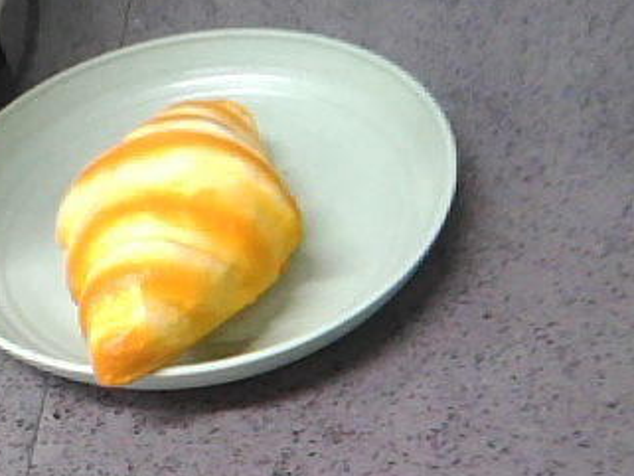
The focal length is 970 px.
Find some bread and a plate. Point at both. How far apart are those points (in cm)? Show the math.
Bread: pixel (182, 222), depth ≈ 29.9 cm
Plate: pixel (358, 135), depth ≈ 38.8 cm
Difference in the image plane ≈ 8.0 cm
Depth difference = 38.8 - 29.9 = 8.9 cm
Straight-line distance = √(difference in the image plane² + depth difference²) = √(8.0² + 8.9²) = 12.0 cm
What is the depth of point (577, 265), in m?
0.340
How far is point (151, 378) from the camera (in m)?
0.300
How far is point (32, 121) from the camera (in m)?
0.406
